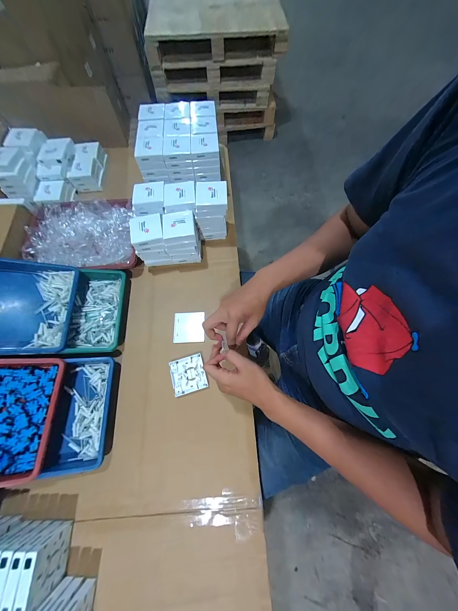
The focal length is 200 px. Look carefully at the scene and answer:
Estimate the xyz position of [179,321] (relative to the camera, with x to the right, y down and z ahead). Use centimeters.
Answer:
(-14.2, 4.7, 57.2)

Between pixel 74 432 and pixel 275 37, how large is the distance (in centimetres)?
257.8

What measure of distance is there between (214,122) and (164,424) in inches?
35.61

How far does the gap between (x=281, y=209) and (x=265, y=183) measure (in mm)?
277

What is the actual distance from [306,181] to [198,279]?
167.2 centimetres

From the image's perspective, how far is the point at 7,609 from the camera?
32.7 centimetres

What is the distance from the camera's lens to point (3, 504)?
17.39 inches

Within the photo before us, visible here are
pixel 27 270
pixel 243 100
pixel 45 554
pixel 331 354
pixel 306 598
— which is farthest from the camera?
pixel 243 100

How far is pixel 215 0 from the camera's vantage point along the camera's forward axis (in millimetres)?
1341

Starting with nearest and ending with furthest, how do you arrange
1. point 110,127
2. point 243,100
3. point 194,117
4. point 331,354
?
point 331,354
point 194,117
point 110,127
point 243,100

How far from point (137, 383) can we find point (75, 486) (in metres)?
0.237

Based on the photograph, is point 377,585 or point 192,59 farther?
point 192,59

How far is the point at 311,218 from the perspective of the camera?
1.809 metres

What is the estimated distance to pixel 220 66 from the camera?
4.965 ft

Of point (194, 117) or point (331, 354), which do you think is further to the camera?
point (194, 117)

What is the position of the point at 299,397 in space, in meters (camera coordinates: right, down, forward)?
(0.166, 0.218, 0.470)

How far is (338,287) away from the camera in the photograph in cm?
33.0

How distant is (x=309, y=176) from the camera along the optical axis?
1.737 metres

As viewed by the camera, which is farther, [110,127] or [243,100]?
[243,100]

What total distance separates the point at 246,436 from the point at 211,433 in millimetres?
92

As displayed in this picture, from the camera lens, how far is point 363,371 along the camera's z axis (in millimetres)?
246

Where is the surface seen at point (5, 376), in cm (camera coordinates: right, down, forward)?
(-50.0, 15.8, 44.5)

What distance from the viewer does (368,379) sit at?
243 millimetres
